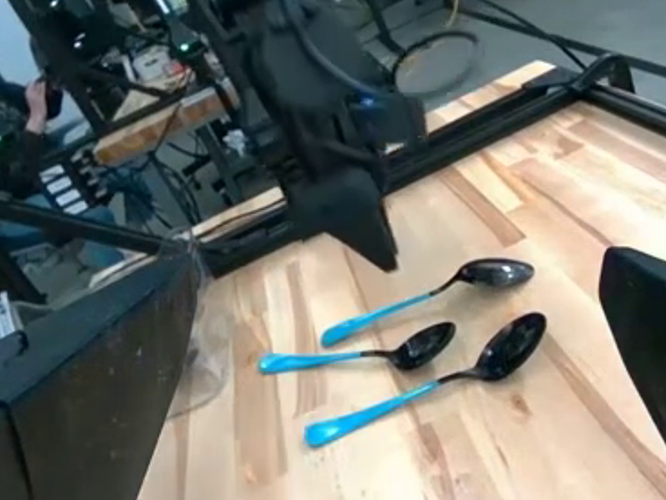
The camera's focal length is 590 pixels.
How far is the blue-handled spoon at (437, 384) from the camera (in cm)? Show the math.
Real size ≈ 19.1 cm
Edges: (319, 446), (543, 331)
Apparent size = √((543 − 319)² + (446 − 331)²) = 252 px
Depth = focal length × real size ÷ apparent size = 590 × 19.1 ÷ 252 = 44.7 cm
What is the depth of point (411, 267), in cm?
60.0
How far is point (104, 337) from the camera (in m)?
0.075
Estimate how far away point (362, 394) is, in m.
0.480
